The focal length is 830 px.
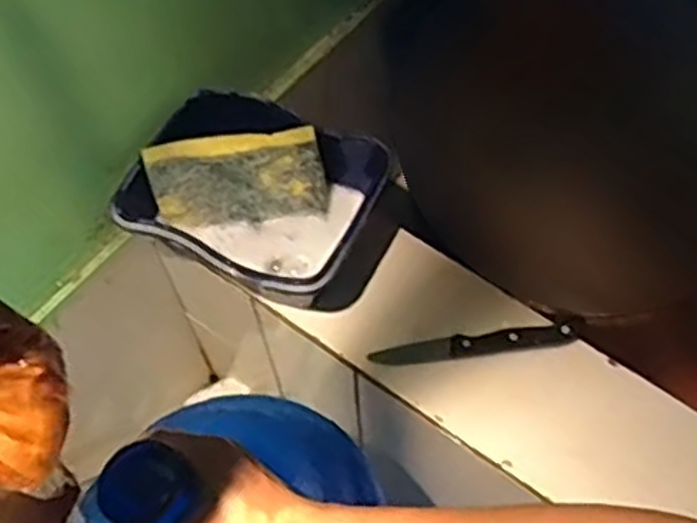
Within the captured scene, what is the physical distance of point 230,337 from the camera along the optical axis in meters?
1.031

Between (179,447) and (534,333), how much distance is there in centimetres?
31.2

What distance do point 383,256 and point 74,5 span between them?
329 mm

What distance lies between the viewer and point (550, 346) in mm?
684

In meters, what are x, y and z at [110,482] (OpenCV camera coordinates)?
(-0.147, 0.136, 0.517)

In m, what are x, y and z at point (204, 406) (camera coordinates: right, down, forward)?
(-0.117, 0.118, 0.679)

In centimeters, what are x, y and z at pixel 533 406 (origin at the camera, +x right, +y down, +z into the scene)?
(14.9, 11.7, 66.1)

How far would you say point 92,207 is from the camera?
727mm

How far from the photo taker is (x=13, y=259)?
0.684 metres

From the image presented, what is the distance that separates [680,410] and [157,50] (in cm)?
51.1

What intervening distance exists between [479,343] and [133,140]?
1.118ft

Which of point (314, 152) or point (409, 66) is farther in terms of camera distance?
point (409, 66)

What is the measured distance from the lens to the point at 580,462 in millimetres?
643

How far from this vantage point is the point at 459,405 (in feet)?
2.190

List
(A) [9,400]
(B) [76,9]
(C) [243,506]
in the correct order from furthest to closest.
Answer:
(B) [76,9]
(C) [243,506]
(A) [9,400]

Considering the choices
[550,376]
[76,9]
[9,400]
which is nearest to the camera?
[9,400]

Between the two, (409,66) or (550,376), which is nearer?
(550,376)

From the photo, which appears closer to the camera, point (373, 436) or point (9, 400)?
point (9, 400)

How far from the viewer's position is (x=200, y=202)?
727 millimetres

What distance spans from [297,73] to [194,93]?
0.162m

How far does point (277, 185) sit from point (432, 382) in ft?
0.714

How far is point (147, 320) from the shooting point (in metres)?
1.109

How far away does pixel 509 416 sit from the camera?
660 mm
